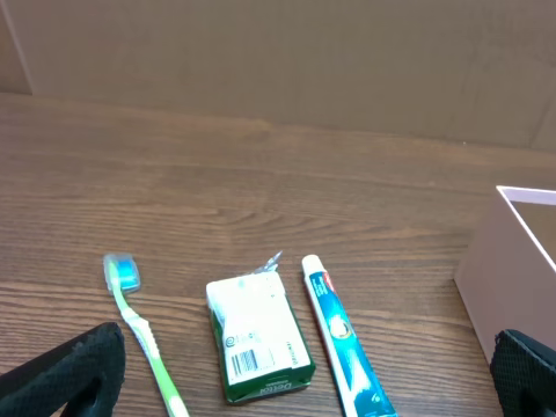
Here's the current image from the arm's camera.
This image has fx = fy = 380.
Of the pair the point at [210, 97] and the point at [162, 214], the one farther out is the point at [210, 97].
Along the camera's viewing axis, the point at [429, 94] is 55.2 cm out.
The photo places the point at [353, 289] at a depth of 32.3 cm.
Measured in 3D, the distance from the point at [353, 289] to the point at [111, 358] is 25.6 cm.
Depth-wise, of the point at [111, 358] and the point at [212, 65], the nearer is the point at [111, 358].
